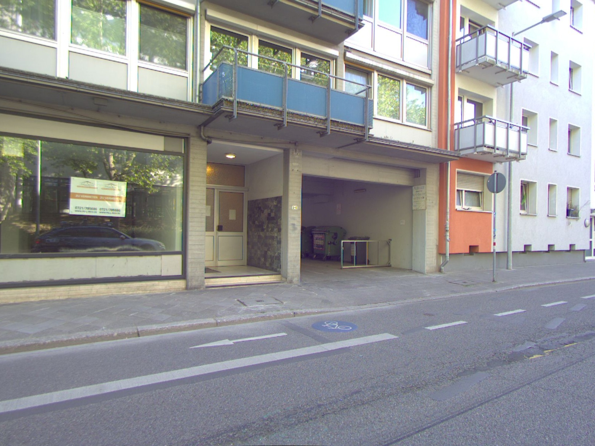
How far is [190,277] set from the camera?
8.13m

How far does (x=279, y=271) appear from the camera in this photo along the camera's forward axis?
961 centimetres

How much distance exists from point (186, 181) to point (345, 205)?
9.00 metres

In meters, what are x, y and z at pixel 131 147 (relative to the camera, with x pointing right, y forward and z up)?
(-3.50, 7.59, 1.52)

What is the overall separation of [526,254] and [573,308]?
9110mm

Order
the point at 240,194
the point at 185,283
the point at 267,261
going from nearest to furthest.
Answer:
the point at 185,283
the point at 267,261
the point at 240,194

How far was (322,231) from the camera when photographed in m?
15.3

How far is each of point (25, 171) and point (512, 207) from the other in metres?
17.5

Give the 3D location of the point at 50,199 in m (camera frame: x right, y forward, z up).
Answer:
(-12.59, 18.28, 1.18)

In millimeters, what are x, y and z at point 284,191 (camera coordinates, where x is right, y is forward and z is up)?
(-346, 9482, 783)

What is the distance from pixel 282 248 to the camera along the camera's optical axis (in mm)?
9501

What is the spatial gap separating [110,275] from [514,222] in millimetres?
14580

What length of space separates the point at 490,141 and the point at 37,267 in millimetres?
12700

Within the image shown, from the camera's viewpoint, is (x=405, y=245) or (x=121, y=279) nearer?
(x=121, y=279)

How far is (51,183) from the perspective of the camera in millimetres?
16623

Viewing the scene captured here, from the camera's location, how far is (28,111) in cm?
664

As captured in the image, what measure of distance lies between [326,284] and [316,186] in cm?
763

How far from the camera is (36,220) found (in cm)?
1727

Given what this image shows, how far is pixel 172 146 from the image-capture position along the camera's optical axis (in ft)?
26.3

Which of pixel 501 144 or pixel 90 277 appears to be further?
pixel 501 144

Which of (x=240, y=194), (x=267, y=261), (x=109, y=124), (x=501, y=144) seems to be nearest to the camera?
(x=109, y=124)

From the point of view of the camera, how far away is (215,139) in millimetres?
8672

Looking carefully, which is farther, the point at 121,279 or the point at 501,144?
the point at 501,144
